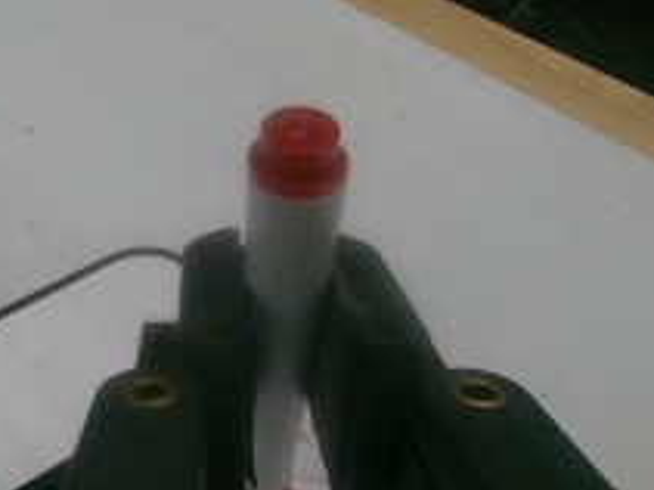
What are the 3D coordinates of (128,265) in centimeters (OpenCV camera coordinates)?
(-6.5, 0.7, 21.2)

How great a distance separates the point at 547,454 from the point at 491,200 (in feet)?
0.721

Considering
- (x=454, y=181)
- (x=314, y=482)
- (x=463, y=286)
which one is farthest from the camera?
(x=454, y=181)

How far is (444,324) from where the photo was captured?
0.734 feet

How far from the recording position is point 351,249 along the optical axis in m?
0.097

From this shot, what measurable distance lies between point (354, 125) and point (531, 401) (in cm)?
23.6

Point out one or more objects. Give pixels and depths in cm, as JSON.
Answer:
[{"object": "marker", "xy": [289, 246], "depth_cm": 8.3}]

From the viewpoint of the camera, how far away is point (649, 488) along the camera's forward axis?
7.66 inches

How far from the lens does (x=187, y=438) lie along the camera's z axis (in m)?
0.063

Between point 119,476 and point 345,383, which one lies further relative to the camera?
point 345,383

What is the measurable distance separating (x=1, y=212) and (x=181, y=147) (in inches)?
2.99

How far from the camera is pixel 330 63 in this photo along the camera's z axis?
33.7cm

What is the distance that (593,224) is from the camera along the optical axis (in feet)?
0.909

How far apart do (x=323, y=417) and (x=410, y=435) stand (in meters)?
0.017

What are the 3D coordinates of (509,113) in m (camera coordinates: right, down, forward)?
(0.082, -0.060, 0.330)

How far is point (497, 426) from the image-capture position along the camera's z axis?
69 millimetres

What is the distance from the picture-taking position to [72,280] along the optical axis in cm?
20.4

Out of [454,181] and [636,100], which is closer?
[454,181]
